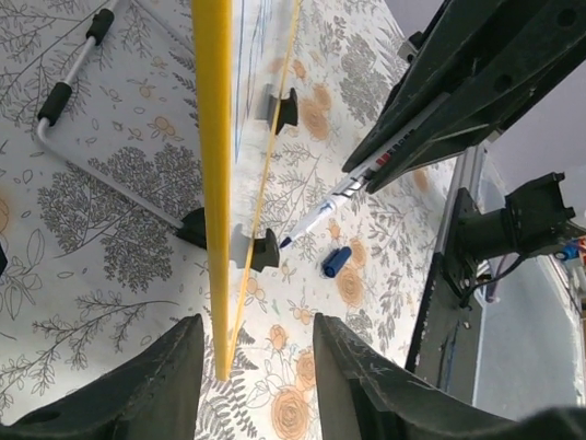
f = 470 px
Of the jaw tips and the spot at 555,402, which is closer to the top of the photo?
the jaw tips
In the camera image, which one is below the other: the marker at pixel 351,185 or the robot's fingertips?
the robot's fingertips
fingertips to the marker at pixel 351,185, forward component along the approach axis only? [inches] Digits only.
4.1
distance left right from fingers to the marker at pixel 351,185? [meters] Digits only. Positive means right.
+0.045
